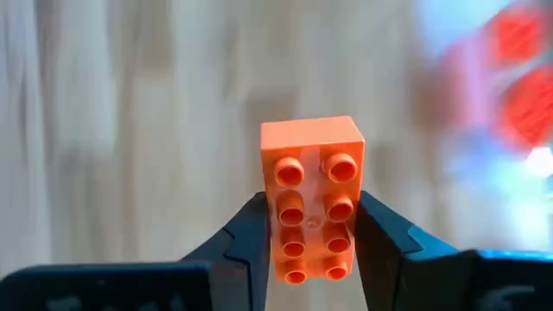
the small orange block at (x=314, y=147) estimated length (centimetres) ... 5.9
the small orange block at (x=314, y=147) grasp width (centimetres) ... 2.9
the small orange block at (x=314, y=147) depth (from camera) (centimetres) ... 8.3
